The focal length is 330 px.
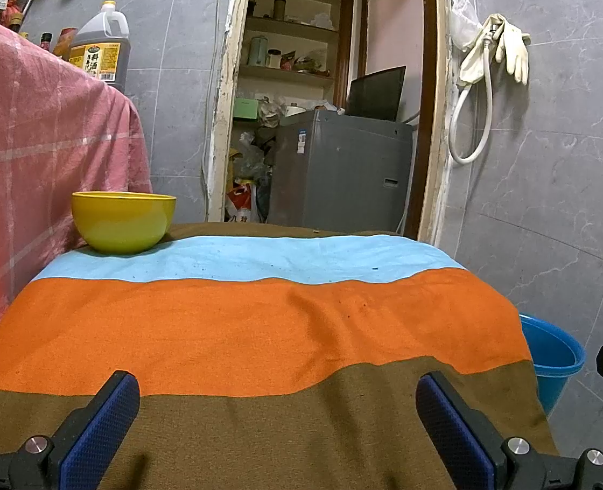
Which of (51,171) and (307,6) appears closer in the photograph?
(51,171)

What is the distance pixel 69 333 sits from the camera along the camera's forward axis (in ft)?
0.584

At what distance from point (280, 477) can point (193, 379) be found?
79 millimetres

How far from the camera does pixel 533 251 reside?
78.0cm

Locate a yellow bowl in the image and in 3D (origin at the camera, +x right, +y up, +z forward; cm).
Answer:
(123, 221), at (-19.6, 3.0, 32.8)

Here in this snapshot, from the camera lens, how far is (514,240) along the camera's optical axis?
2.802ft

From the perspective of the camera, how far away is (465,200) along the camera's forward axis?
1.071m

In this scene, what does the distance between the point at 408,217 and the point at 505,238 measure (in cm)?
38.5

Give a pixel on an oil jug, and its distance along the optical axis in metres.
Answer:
(100, 51), 0.508 metres

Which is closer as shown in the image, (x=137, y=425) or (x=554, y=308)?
(x=137, y=425)

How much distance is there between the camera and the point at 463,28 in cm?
83.6

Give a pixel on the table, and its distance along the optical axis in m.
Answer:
(251,326), 0.227 m

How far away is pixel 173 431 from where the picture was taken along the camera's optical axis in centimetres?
13.0

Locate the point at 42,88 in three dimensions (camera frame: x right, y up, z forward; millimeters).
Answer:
(-263, 176, 237)

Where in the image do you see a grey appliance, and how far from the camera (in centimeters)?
(337, 169), 133.4 centimeters

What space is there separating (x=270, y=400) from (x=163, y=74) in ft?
2.835

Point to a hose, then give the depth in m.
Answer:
(489, 103), 0.860 m

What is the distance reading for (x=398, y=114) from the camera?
1.409m

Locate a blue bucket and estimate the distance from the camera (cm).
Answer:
(550, 358), 46.6 cm

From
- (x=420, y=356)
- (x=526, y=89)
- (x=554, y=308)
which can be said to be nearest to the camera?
(x=420, y=356)

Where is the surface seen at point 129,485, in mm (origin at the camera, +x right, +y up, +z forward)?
(-69, -97, 94)

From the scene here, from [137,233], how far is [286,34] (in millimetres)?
2230

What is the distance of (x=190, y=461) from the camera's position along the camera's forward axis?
11.5 centimetres
